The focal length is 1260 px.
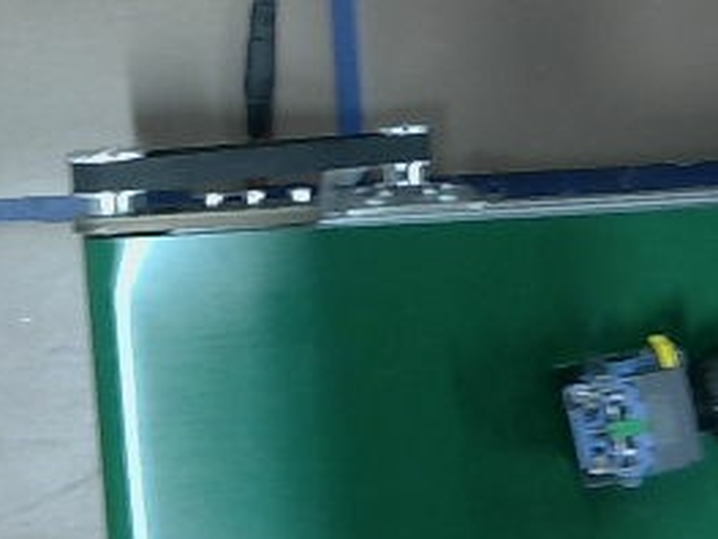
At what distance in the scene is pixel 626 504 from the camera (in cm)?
43.7

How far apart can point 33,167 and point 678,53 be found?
0.251 metres

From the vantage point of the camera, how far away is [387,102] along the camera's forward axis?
1.575 feet

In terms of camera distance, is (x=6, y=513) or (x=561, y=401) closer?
(x=561, y=401)

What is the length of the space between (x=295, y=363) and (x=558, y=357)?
0.088 metres

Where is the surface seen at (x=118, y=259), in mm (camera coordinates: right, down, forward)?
(-79, -3, 414)

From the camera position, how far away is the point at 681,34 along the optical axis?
0.480 metres

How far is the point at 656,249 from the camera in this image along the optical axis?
0.422 meters

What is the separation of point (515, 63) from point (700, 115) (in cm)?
7.5

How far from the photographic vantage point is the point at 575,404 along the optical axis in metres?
0.415

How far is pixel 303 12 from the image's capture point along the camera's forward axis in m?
0.472

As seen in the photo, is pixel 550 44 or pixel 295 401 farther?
pixel 550 44

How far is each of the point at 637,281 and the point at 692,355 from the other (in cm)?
3.1

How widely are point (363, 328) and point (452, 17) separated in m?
0.131

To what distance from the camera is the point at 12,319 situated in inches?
19.29

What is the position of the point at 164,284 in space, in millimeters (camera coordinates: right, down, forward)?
(-64, 5, 417)

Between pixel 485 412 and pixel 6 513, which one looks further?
pixel 6 513

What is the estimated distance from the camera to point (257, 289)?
419 millimetres

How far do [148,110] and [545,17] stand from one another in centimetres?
15.6

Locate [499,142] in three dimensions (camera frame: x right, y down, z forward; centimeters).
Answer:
(5.4, -4.9, 48.5)

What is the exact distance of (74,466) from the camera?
0.502 meters
